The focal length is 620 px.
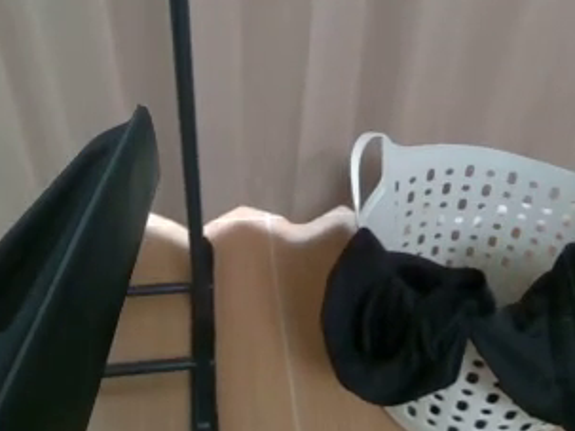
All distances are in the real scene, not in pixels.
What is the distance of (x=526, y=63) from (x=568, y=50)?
0.266ft

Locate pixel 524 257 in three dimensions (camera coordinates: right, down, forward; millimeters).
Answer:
(417, 73, 1057)

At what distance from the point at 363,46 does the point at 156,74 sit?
0.363m

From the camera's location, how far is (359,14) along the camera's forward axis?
1022mm

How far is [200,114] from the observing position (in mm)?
1121

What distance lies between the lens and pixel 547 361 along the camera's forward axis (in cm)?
66.6

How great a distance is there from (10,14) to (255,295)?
0.625 m

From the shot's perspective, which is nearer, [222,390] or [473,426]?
[473,426]

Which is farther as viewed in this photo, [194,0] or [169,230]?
[169,230]

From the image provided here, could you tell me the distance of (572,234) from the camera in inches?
38.34

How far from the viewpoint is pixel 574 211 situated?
963mm

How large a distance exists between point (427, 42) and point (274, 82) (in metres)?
0.279

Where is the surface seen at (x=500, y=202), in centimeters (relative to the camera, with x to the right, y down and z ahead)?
(36.5, -2.3, 103.1)

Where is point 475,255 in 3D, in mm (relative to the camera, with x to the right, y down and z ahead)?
(342, 72, 1102)

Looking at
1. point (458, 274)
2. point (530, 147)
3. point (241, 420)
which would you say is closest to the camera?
point (458, 274)

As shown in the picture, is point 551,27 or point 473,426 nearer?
point 473,426

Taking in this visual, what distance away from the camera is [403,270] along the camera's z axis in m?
0.770

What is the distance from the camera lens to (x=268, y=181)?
1.239 meters

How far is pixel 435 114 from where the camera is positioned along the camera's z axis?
1142 mm

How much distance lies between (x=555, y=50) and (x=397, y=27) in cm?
31.2

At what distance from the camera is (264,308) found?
45.29 inches

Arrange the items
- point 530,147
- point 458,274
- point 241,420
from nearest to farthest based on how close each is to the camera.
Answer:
point 458,274 → point 241,420 → point 530,147

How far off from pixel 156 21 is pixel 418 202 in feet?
1.715
